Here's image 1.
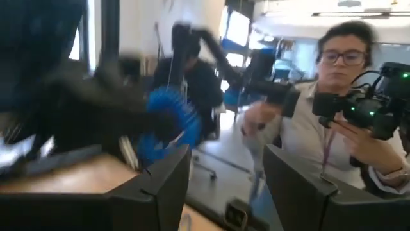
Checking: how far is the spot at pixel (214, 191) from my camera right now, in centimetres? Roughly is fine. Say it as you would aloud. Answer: One hundred eighty-nine centimetres
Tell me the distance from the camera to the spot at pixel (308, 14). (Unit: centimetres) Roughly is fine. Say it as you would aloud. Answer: Three hundred twenty-eight centimetres
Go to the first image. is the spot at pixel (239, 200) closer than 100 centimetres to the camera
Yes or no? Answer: Yes
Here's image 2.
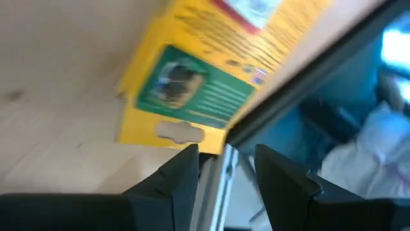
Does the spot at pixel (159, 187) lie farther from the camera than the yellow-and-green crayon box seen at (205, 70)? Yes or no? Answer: No
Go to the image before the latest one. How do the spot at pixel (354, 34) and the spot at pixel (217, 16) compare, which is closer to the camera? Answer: The spot at pixel (354, 34)
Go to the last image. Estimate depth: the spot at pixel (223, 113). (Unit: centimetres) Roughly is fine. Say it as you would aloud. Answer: Thirteen centimetres
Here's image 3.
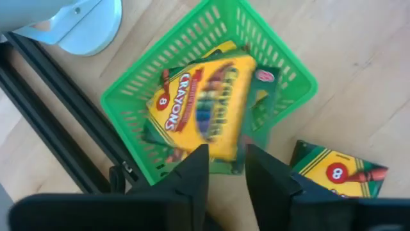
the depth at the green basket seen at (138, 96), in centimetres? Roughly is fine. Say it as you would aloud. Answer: Twenty-two centimetres
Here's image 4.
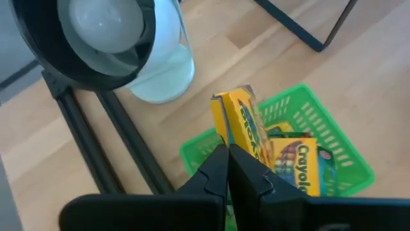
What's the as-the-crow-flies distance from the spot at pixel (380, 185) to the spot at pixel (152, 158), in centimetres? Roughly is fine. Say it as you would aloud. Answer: Twenty-seven centimetres
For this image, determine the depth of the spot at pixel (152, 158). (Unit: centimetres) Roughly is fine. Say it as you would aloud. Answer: Twenty-seven centimetres
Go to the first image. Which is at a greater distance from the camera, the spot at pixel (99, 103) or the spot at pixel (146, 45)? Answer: The spot at pixel (146, 45)
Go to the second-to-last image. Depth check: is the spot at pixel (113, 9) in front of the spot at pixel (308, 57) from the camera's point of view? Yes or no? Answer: No
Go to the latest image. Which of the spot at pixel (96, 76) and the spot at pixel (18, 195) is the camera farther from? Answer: The spot at pixel (18, 195)
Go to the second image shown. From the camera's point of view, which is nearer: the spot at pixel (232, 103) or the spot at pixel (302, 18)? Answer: The spot at pixel (302, 18)
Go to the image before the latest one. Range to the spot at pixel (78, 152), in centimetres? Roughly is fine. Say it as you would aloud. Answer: Twenty-six centimetres
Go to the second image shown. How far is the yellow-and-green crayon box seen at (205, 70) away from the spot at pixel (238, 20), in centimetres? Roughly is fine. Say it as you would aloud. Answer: Three centimetres
